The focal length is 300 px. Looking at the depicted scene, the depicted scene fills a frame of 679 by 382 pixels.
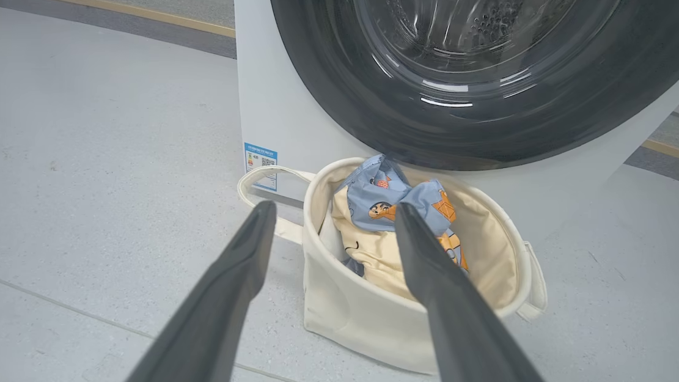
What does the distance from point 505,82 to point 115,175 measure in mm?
800

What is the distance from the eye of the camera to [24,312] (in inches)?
18.11

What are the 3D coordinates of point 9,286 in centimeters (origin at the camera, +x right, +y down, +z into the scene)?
(-54.1, 15.8, 48.2)

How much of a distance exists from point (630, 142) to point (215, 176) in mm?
778

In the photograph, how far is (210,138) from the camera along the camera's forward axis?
831 millimetres

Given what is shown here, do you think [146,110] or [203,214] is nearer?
[203,214]

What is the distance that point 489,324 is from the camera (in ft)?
0.203

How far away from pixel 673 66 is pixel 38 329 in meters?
0.896

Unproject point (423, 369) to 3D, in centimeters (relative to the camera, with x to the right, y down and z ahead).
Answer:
(12.5, 26.5, 45.3)

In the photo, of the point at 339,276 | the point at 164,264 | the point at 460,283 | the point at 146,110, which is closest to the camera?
the point at 460,283

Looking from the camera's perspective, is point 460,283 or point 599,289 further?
point 599,289

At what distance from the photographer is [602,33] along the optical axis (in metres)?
0.310

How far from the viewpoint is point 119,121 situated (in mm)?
830

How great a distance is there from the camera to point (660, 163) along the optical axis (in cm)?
102.9

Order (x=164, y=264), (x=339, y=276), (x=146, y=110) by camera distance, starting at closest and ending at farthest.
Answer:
(x=339, y=276), (x=164, y=264), (x=146, y=110)

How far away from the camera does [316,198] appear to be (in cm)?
45.1

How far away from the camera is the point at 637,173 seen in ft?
3.352

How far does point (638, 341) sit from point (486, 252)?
45.5 cm

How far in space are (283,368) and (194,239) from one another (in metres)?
0.298

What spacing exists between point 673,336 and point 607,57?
2.225 feet

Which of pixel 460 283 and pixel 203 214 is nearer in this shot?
pixel 460 283

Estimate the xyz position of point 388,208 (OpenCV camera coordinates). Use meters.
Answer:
(0.068, 0.025, 0.419)

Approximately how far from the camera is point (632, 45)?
299 millimetres
